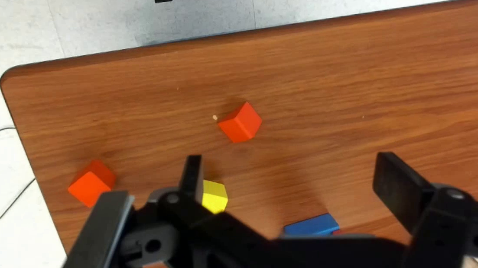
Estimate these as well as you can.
Measuring distance in pixels from the image's bottom edge, which of the red-orange wedge or the blue block seen at x=312, y=225 is farther? the red-orange wedge
If the image were cropped to keep only x >= width / 2, would the blue block seen at x=312, y=225 be cut out? no
Hauling the blue block seen at x=312, y=225 over to the yellow block seen at x=216, y=196, which side of the blue block seen at x=312, y=225 is the trailing side, right or left? right
